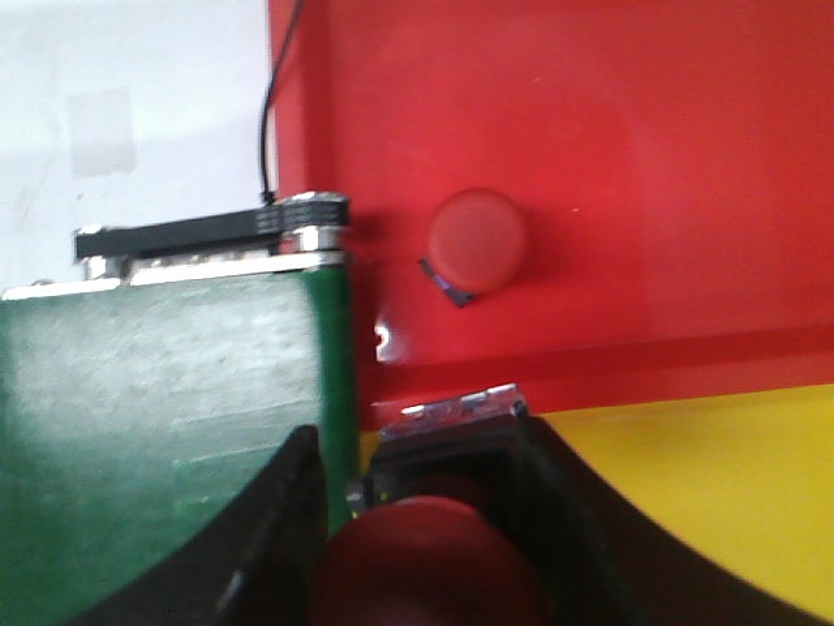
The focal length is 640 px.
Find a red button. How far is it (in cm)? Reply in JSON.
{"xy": [424, 567], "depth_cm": 8.7}
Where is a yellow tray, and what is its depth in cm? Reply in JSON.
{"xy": [704, 484], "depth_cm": 30.1}
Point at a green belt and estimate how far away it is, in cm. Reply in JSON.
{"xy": [171, 432], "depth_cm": 23.7}
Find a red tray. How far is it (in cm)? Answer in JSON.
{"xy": [587, 118], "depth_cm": 31.0}
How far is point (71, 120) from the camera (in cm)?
31.5
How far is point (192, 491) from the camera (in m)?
0.236
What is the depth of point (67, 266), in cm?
31.2
